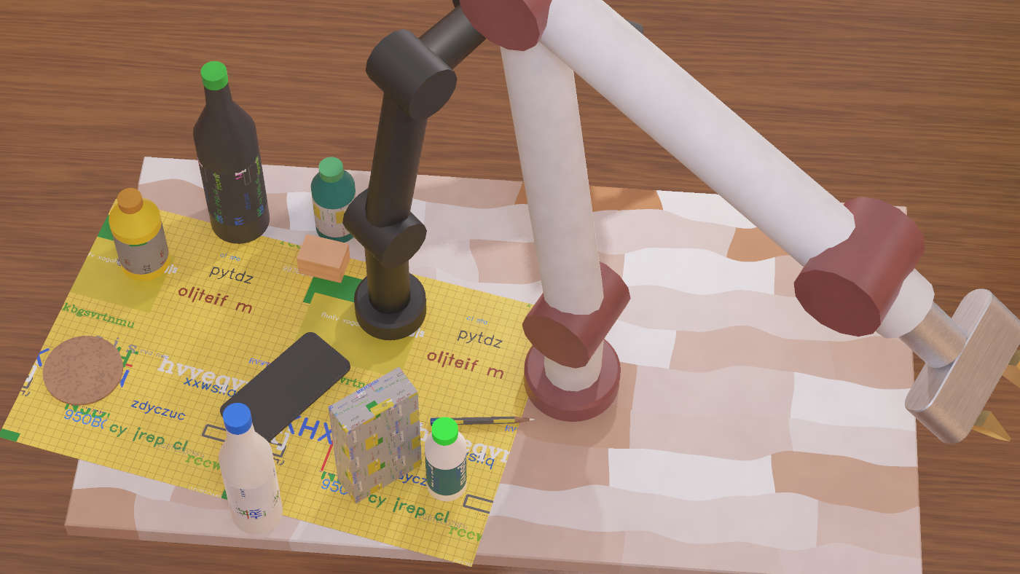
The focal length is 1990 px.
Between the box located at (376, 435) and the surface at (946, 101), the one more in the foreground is the box located at (376, 435).
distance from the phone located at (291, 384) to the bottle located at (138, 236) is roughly 0.9 feet
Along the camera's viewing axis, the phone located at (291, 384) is 8.0 feet out.
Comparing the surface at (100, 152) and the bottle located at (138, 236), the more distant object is the surface at (100, 152).
